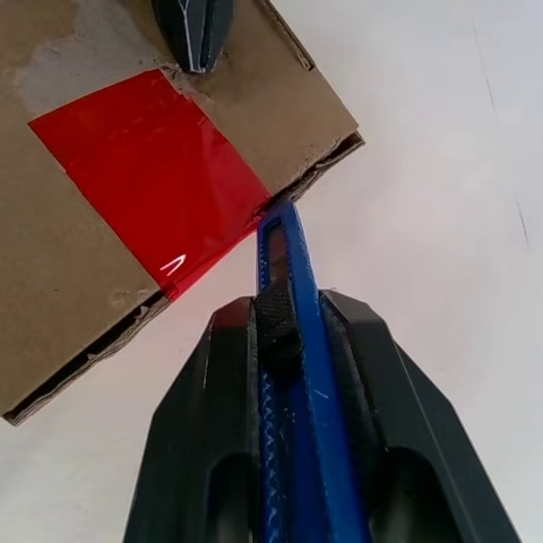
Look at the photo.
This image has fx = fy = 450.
1. How far is the bright red tape strip from me, looking through this camera?
About 4.7 in
2. Is the bright red tape strip small enough across to fit a 4.9 in opening? True or false?
True
3. What distance separates the box from the camera?
About 4.4 in
4. What's the 3D distance the box seen at 84,175 to the bright red tape strip seen at 174,189?
About 0.9 in
